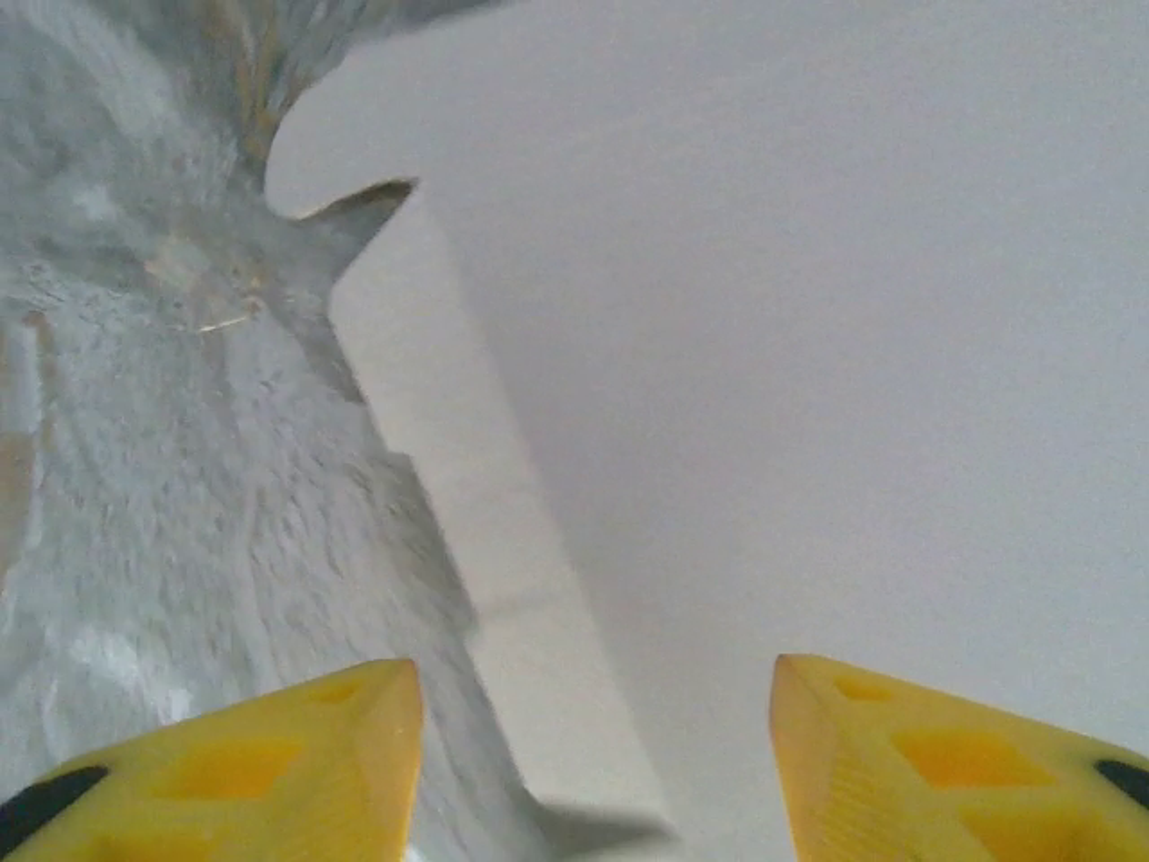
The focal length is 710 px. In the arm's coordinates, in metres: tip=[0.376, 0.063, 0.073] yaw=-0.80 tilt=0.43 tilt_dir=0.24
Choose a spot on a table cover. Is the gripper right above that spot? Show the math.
Table cover: pixel (144, 467)
Spot straight below the gripper: (531, 577)
Offset right in the picture: about -0.073 m
Offset up in the picture: about 0.026 m
Picture right, in the arm's axes = (cos(yaw), sin(yaw)) = (cos(-0.80), sin(-0.80)) = (0.697, -0.717)
Picture up, in the arm's axes = (-sin(yaw), cos(yaw)) = (0.717, 0.697)
Move = offset right * picture right + offset up * picture up = -0.073 * (0.697, -0.717) + 0.026 * (0.717, 0.697) = (-0.032, 0.070) m
Target = tip + move = (0.376, 0.063) + (-0.032, 0.070) = (0.344, 0.133) m
Distance to move = sqrt((-0.032)^2 + 0.070^2) = 0.077 m
Lined up (within 0.02 m)? 0.077 >= 0.02, so no
